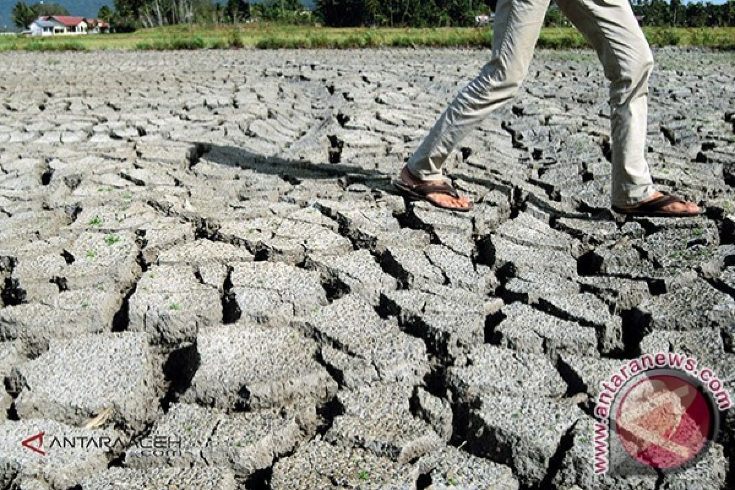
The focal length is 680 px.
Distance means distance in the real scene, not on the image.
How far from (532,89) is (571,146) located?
2.61m

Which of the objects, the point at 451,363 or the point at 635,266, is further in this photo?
the point at 635,266

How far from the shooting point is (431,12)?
28656 millimetres

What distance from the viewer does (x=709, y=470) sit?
4.70 feet

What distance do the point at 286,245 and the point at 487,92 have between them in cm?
97

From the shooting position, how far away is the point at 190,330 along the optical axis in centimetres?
202

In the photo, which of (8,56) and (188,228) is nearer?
(188,228)

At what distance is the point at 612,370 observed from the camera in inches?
68.1

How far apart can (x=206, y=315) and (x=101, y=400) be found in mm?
438

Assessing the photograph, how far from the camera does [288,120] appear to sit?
17.1ft

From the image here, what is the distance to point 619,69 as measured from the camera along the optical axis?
2.52 m

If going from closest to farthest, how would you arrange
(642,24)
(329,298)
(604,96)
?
(329,298)
(604,96)
(642,24)

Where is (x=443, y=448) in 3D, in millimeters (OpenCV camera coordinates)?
(171, 456, 1528)

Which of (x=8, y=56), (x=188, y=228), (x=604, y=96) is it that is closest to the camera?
(x=188, y=228)

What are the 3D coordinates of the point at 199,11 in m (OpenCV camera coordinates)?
(-10.56, -14.67, 42.81)

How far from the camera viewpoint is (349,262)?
238 cm

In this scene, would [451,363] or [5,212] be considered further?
[5,212]

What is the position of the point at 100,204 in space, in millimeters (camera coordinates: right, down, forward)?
(-1174, -179, 3002)

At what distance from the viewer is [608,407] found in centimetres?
162

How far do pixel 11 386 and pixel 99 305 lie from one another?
37 centimetres

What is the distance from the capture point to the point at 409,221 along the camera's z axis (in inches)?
110

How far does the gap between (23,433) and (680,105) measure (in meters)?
5.70

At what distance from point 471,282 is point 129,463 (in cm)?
121
